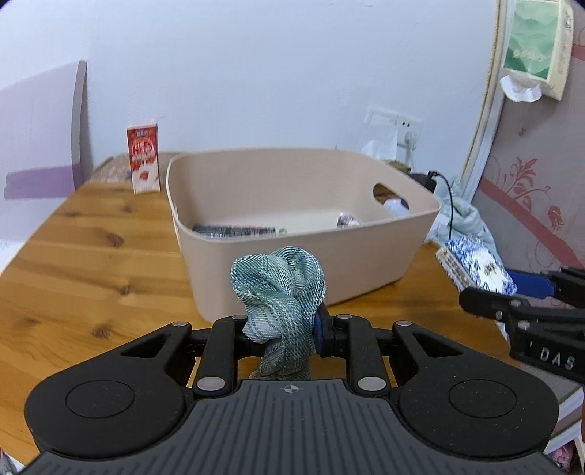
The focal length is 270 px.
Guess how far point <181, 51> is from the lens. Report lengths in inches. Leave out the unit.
20.2
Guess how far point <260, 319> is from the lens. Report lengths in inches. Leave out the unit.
4.0
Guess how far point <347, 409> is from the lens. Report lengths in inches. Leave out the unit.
2.0
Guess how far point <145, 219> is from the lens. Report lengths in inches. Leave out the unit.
15.5
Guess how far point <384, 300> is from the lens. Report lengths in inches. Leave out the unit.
12.6
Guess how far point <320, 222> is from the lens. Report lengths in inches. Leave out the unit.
17.3
